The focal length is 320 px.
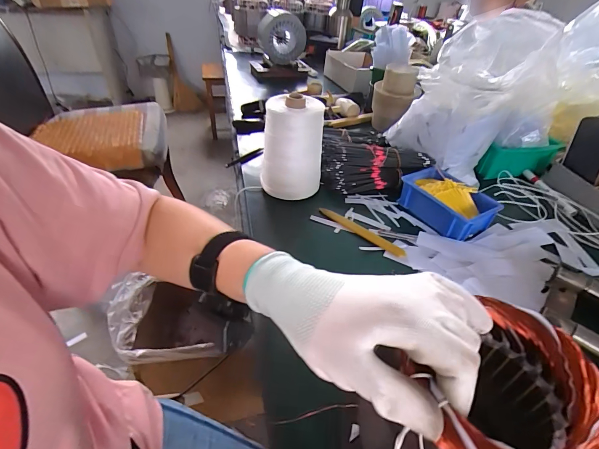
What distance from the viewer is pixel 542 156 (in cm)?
69.6

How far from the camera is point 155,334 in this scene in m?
0.928

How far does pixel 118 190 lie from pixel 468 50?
77.2 cm

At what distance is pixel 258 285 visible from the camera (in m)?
0.248

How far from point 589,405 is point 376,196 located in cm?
46.7

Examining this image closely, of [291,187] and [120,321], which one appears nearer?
[291,187]

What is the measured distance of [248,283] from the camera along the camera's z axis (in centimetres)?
25.4

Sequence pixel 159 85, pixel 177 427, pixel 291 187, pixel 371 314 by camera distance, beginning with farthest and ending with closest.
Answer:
pixel 159 85 → pixel 291 187 → pixel 177 427 → pixel 371 314

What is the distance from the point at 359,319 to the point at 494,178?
672mm

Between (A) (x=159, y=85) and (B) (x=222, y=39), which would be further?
(A) (x=159, y=85)

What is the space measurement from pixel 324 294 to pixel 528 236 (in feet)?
1.638

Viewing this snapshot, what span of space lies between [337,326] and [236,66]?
1.346m

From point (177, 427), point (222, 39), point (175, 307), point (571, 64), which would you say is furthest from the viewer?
point (222, 39)

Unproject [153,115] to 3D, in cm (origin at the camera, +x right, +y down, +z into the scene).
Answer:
(-58.2, -43.6, 128.0)

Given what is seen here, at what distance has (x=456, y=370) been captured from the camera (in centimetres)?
17.7

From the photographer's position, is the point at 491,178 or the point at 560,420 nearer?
the point at 560,420

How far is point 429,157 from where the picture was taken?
2.093 feet

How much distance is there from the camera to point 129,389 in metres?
0.468

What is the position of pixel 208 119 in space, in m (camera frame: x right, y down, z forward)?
(-0.766, -0.887, 2.711)

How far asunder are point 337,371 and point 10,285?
0.709ft

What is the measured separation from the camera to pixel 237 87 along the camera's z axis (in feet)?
4.168

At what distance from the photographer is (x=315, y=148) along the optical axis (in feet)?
1.878

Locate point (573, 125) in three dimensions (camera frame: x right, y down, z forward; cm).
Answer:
(62.3, -22.4, 72.9)
